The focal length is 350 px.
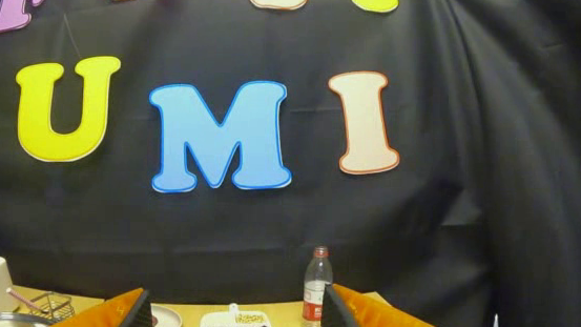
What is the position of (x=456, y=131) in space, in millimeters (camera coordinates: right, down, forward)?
(471, -95, 868)

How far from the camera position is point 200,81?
81.7cm

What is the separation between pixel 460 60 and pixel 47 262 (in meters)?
1.358

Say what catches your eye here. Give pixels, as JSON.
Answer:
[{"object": "water bottle", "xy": [314, 287]}, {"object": "wire basket", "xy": [53, 306]}]

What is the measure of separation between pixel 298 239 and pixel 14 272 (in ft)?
2.745

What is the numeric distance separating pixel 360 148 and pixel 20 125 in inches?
36.92

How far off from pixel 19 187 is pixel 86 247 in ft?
0.912

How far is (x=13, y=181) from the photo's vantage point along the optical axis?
27.88 inches

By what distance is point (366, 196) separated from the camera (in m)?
0.865

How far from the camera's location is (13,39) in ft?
2.304

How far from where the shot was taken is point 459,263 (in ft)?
2.767

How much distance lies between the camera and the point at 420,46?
90.6 cm

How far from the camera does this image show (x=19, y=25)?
2.329ft

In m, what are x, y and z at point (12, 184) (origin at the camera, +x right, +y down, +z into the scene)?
(-0.767, 0.075, 0.707)

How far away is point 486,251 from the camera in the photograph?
0.806 metres
